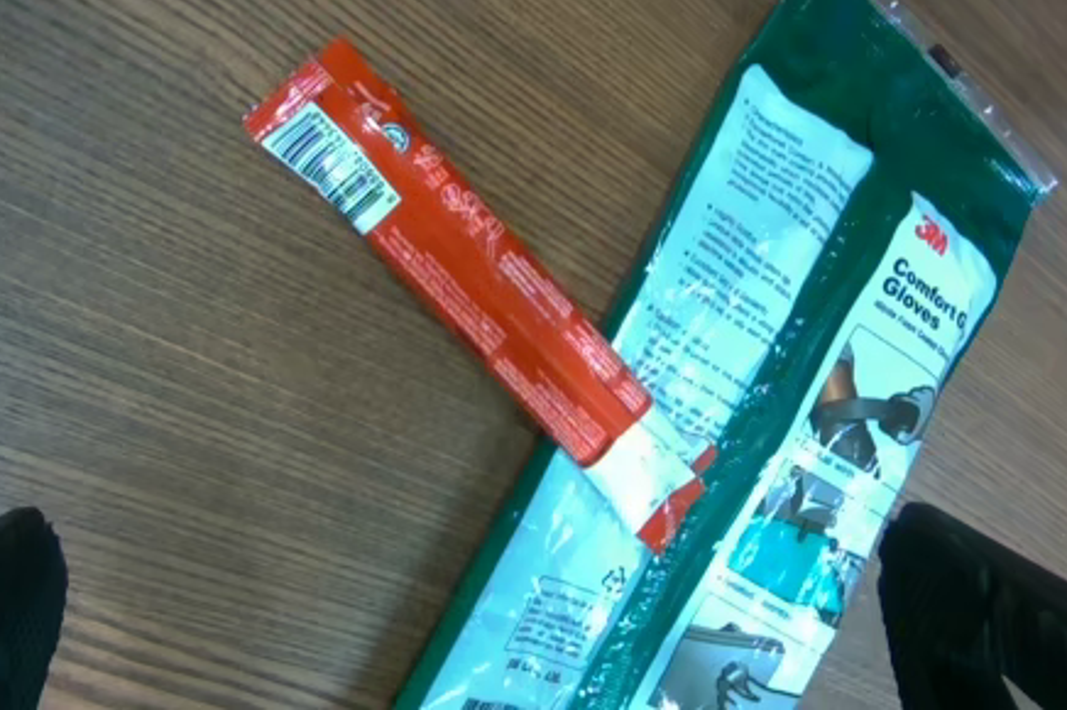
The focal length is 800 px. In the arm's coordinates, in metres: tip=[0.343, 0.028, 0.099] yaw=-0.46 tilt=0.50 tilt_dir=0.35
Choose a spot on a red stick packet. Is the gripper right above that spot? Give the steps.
Red stick packet: pixel (331, 123)
Going straight down, the gripper lands at: (314, 361)
Error right in the image ≈ 0.004 m
Error up in the image ≈ 0.060 m
Image right, in the arm's axes = (cos(yaw), sin(yaw)) = (cos(-0.46), sin(-0.46)) = (0.896, -0.444)
Image up, in the arm's axes = (-sin(yaw), cos(yaw)) = (0.444, 0.896)
Move = error right × image right + error up × image up = 0.004 × (0.896, -0.444) + 0.060 × (0.444, 0.896) = (0.030, 0.052) m
Target = tip + move = (0.343, 0.028) + (0.030, 0.052) = (0.373, 0.080) m
Length of the move = √(0.030² + 0.052²) = 0.060 m
Lined up (within 0.02 m)? 0.060 ≥ 0.02, so no
